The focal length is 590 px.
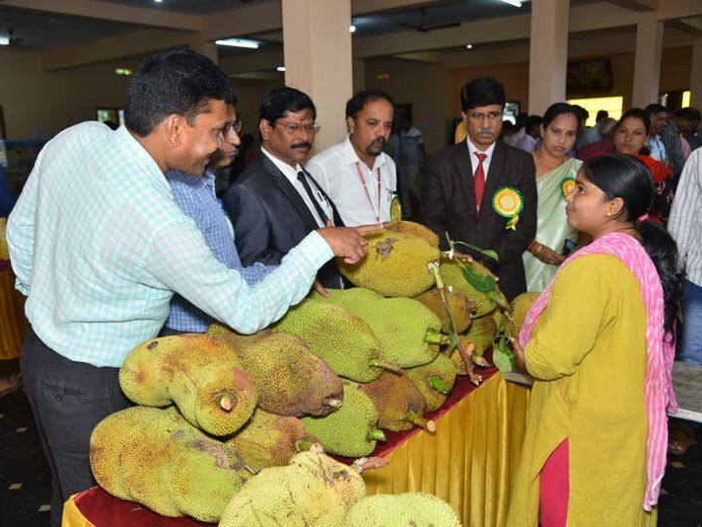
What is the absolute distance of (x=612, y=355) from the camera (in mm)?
1648

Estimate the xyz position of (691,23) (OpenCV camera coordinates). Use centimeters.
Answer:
(689, -486, 1221)

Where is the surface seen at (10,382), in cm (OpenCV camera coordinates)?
(-249, 87, 426)

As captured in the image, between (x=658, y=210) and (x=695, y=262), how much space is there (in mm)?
886

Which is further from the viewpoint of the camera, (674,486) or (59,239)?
(674,486)

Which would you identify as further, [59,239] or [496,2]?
[496,2]

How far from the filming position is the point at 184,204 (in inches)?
69.6

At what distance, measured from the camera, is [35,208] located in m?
1.56

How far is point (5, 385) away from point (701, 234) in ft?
15.1

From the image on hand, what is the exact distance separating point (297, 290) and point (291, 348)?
0.16 m

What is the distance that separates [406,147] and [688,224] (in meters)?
7.51

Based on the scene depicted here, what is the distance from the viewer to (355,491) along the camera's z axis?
1060 mm

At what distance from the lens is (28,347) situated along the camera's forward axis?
1.58m

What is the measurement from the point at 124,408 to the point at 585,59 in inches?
638

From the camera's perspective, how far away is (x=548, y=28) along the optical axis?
289 inches

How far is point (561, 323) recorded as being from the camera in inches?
62.5

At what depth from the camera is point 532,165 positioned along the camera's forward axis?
3092mm

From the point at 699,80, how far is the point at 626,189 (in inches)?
558

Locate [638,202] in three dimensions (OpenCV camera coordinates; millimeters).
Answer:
(813, -172, 1703)

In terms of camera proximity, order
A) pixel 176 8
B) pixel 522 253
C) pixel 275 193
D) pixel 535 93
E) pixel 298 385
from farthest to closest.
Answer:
1. pixel 176 8
2. pixel 535 93
3. pixel 522 253
4. pixel 275 193
5. pixel 298 385

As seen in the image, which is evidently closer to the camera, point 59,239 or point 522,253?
point 59,239

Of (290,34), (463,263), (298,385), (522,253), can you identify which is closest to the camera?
(298,385)

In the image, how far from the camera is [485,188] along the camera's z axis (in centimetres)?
302
